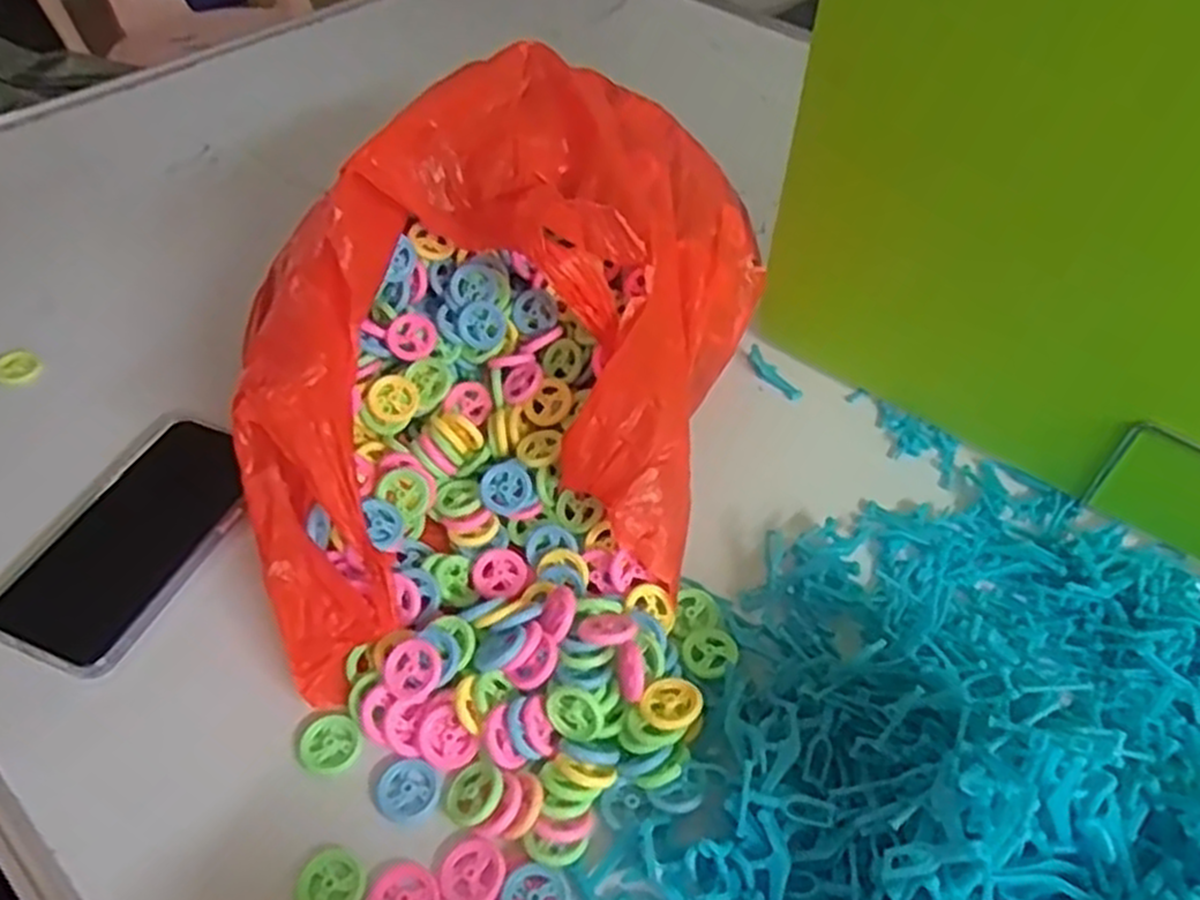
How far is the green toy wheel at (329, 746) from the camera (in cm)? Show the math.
Opposite edges: (294, 743), (362, 743)
Actual size ≈ 3.3 cm
Size in the image = 362 - 294 = 68 px
Focal length ≈ 850 px
Depth = focal length · actual size / size in the image = 850 · 3.3 / 68 = 41.2 cm
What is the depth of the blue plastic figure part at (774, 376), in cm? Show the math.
Opposite edges: (750, 347), (799, 399)
Actual size ≈ 5.0 cm
Size in the image = √((799 - 750)² + (399 - 347)²) = 71 px
Depth = focal length · actual size / size in the image = 850 · 5.0 / 71 = 59.9 cm
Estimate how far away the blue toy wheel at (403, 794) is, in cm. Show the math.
Opposite edges: (373, 789), (440, 789)
Actual size ≈ 3.2 cm
Size in the image = 440 - 373 = 67 px
Depth = focal length · actual size / size in the image = 850 · 3.2 / 67 = 40.6 cm
